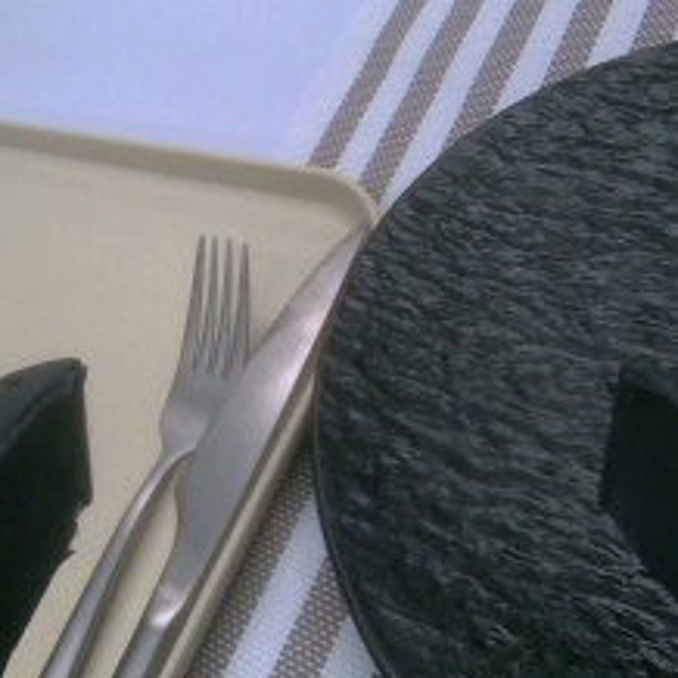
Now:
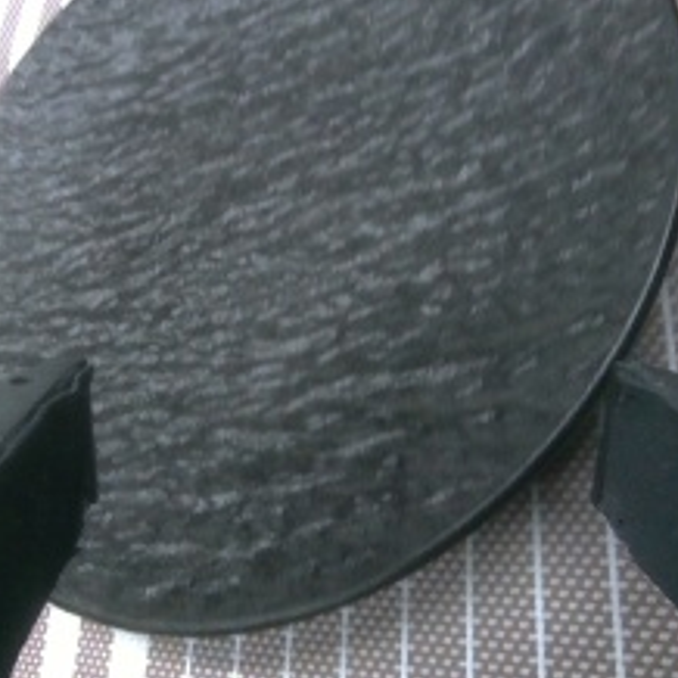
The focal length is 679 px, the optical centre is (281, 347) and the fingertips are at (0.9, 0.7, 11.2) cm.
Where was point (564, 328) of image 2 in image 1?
out of view
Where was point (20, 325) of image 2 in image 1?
[446, 409]
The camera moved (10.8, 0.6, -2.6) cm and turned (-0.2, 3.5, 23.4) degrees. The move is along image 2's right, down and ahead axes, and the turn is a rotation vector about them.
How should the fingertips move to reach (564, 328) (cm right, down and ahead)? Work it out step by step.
Same point in image 1: out of view, so can't triangulate
Estimated depth ≈ 12.1 cm
Right of the camera = (x - centre x) · depth / focal length = (564 - 281) · 12.1 / 679 = 5.0 cm
Down from the camera = (y - centre y) · depth / focal length = (328 - 347) · 12.1 / 679 = -0.3 cm
From the fingertips = (right, down, depth) - fingertips = (5.0, -0.3, 12.1) - (0.9, 0.7, 11.2) = (4.1, -1.0, 0.9) cm
Is that point where the fingertips would close? maybe
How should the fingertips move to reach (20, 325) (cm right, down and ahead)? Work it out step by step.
Same point in image 1: (446, 409)
Lens distortion: small
With the camera's turn undone = (446, 409) rotated by (0.2, -3.5, -23.4) degrees = (414, 344)
Shift in x = 414 - 20 = 394 px
Pixels from centre = 414 - 281 = 133 px
Depth = (focal length · move right - pixels from centre · move ahead) / shift = (679 · 10.8 - 133 · (-2.6)) / 394 = (7333.2 - (-345.8)) / 394 = 7679 / 394 = 19.5 cm
Right of the camera = (x - centre x) · depth / focal length = (20 - 281) · 19.5 / 679 = -7.5 cm
Down from the camera = (y - centre y) · depth / focal length = (325 - 347) · 19.5 / 679 = -0.6 cm
From the fingertips = (right, down, depth) - fingertips = (-7.5, -0.6, 19.5) - (0.9, 0.7, 11.2) = (-8.4, -1.3, 8.3) cm
Is that point where the fingertips would close? no
